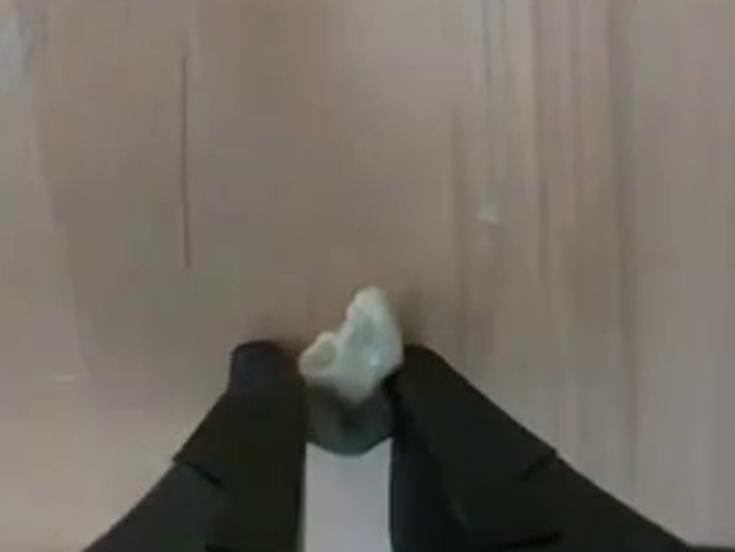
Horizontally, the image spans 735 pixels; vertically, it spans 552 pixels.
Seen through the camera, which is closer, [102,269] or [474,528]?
[474,528]

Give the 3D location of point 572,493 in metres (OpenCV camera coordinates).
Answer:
(0.016, 0.017, 0.073)

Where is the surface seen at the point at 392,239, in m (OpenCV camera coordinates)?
(0.002, -0.004, 0.098)

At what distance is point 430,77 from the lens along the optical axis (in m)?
0.093

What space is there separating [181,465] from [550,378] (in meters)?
0.051

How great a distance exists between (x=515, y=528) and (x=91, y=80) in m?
0.058

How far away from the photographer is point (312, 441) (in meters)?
0.104

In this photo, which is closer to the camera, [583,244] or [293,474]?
[293,474]

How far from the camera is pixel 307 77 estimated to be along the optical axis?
0.297 ft

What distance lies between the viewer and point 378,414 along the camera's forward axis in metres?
0.099

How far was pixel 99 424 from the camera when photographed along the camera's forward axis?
0.325 feet

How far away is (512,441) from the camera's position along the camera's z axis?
82 mm

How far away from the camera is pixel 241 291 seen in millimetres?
97

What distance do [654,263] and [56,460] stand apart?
0.238ft

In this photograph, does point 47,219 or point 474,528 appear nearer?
point 474,528

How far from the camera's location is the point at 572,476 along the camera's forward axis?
7.6 cm

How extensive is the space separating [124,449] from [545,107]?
2.39 inches

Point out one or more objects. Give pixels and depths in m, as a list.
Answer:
- tiny pale yellowish trinket (348, 337): 0.099 m
